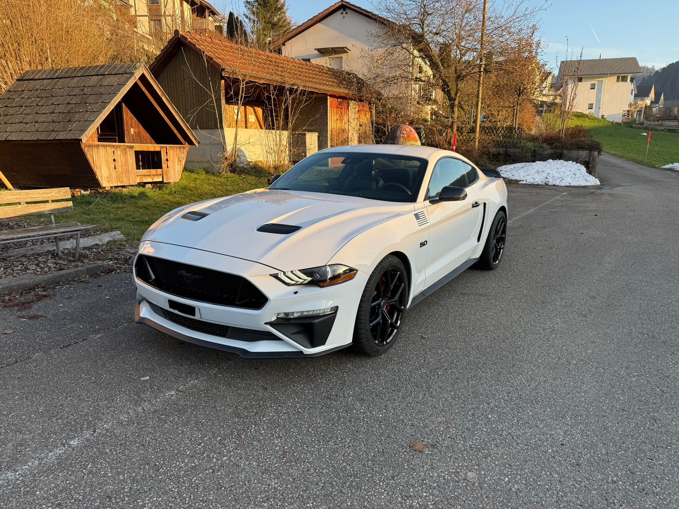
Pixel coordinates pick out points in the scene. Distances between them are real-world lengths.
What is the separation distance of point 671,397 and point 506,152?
65.4 ft

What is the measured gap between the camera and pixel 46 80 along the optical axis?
1177cm

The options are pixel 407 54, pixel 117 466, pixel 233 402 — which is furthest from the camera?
pixel 407 54

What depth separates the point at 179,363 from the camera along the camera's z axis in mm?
3445

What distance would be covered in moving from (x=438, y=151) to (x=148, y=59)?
2387cm

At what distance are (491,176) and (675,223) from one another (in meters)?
5.72

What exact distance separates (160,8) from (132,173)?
3186 centimetres

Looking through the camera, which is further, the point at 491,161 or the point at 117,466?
the point at 491,161

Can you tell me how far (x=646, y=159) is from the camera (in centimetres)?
2744

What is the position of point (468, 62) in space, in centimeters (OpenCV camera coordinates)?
(586, -868, 2144)

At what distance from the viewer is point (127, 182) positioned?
11.3 meters

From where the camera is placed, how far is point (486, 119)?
113ft

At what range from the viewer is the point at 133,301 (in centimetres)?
473

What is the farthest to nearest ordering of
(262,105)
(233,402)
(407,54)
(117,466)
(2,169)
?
(407,54), (262,105), (2,169), (233,402), (117,466)

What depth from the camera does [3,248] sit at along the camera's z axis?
634 cm

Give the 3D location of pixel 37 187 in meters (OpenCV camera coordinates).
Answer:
(-7.19, -1.60, 11.25)

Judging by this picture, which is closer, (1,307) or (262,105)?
(1,307)

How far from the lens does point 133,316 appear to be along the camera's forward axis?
432 cm

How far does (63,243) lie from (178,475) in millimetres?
5692

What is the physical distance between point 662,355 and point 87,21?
774 inches

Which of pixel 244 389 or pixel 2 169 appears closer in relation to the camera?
pixel 244 389

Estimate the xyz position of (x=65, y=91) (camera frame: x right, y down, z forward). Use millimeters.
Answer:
(-6416, -3831, 11086)

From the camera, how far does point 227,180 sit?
14172mm
